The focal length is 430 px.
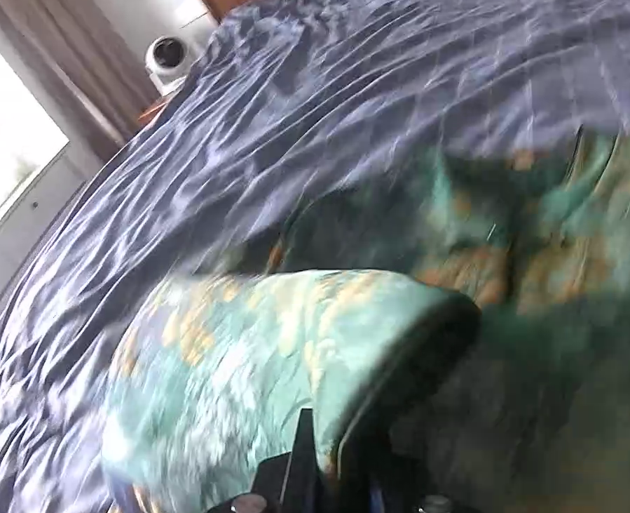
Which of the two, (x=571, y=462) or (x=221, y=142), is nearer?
(x=571, y=462)

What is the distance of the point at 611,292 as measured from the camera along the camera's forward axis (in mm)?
208

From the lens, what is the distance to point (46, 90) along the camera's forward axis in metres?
1.87

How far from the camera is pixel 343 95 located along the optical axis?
0.63 m

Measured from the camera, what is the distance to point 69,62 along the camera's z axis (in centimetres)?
182.4

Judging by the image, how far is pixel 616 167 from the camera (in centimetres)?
25.7

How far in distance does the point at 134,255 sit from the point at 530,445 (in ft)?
1.69

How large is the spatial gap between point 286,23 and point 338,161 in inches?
38.59

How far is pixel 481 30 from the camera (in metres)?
0.64

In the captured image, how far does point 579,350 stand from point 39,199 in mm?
2288

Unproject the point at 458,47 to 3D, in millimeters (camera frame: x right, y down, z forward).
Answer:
(227, -348, 617)

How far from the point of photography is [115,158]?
1.07 meters

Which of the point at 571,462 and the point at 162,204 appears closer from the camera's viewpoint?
the point at 571,462

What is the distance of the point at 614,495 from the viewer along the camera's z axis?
12.9 centimetres

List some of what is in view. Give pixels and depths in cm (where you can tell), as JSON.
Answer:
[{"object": "bedsheet", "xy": [418, 67], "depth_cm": 60.6}, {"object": "sleeve", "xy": [278, 355]}]

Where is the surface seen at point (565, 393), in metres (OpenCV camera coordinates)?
(0.118, 0.062, 0.169)

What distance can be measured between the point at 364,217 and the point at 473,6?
2.325ft
